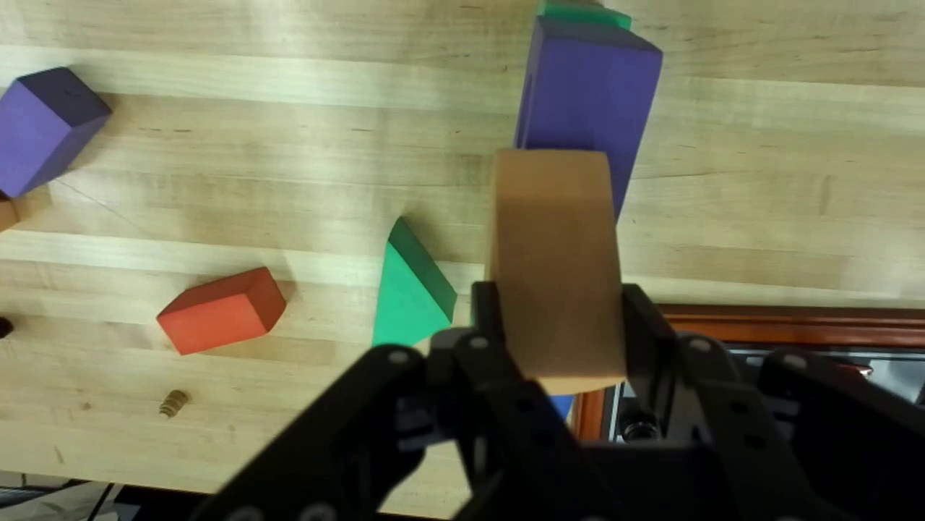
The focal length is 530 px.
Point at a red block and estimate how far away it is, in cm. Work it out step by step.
Location: (226, 312)
Edges: (213, 281), (231, 343)
Span in pixels = sqrt((231 - 213)^2 + (343 - 281)^2) = 65 px
True span ≈ 4.8 cm
Distance = focal length * true span / span in pixels = 530 * 4.8 / 65 = 39.1 cm
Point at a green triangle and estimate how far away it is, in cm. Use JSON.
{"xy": [415, 305], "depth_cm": 34.6}
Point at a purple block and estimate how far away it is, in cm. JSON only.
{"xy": [56, 113], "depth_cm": 30.8}
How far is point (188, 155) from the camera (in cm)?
35.3
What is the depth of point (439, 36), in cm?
30.4
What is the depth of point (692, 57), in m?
0.296
